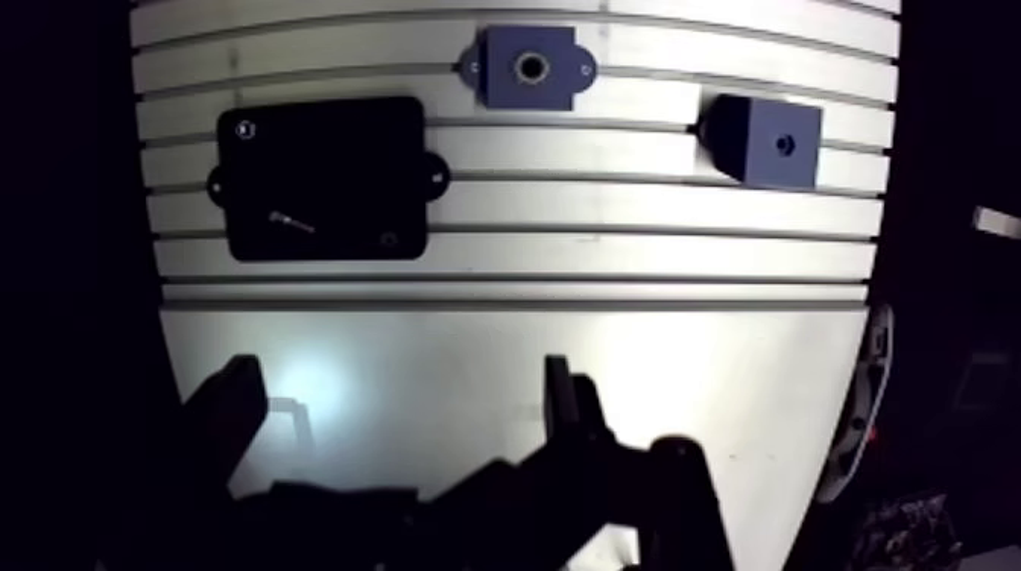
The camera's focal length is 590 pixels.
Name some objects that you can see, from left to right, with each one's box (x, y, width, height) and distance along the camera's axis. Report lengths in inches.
- blue block with hole: [457, 26, 142, 85]; 18.3 in
- blue block with hole: [699, 94, 123, 96]; 17.6 in

